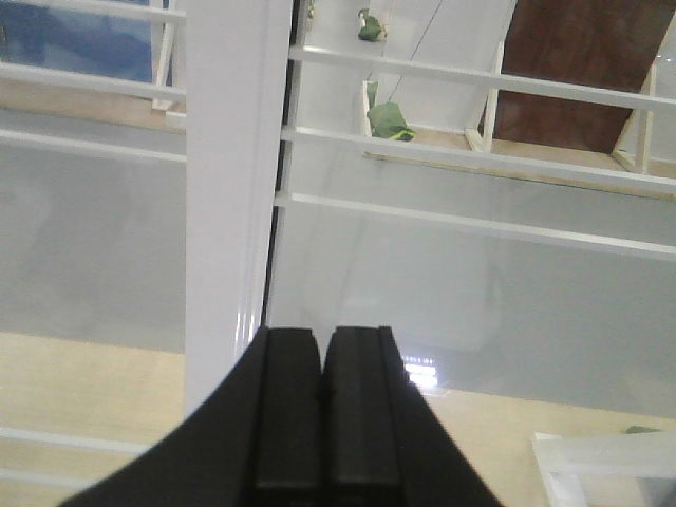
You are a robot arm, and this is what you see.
the spot at pixel (483,104) depth from viewpoint (centimetres): 43.0
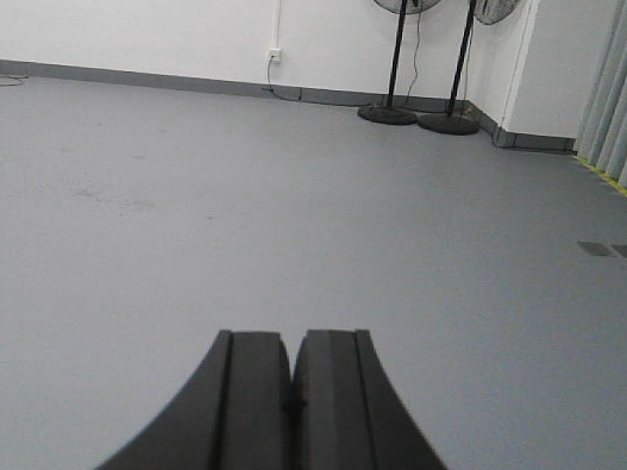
the spot at pixel (60,406) depth from viewpoint (centimetres): 130.6
